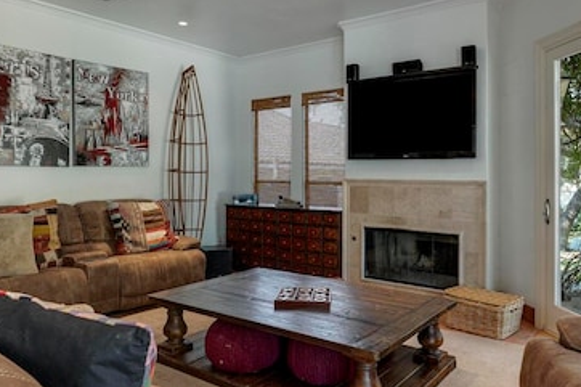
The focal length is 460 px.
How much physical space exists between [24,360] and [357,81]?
405cm

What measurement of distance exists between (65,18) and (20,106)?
0.97 meters

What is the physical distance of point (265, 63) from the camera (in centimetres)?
583

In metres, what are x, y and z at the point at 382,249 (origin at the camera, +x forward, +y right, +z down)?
(4.58, 0.93, 0.55)

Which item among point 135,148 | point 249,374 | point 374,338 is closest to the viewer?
point 374,338

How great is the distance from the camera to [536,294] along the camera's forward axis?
3.61 meters

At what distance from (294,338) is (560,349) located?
3.80 feet

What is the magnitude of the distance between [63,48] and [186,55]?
1510 millimetres

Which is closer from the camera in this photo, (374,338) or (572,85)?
(374,338)

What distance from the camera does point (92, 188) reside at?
4.61 metres

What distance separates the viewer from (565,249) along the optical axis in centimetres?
337

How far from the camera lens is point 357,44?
15.1ft

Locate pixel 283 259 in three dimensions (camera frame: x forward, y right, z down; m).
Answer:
(5.16, -0.08, 0.72)

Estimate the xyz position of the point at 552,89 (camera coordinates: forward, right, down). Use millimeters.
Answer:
(3413, 2012, -806)

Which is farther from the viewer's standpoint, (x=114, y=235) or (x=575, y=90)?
(x=114, y=235)

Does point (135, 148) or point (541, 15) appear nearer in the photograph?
point (541, 15)

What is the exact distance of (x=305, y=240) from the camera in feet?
16.4

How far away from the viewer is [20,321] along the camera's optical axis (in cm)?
101

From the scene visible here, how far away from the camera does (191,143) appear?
5595 millimetres

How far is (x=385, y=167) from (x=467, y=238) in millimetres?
1018

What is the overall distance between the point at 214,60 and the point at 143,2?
180cm

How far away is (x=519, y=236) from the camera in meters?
3.83

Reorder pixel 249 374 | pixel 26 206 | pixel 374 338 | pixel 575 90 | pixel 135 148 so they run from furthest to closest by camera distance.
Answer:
pixel 135 148 → pixel 26 206 → pixel 575 90 → pixel 249 374 → pixel 374 338
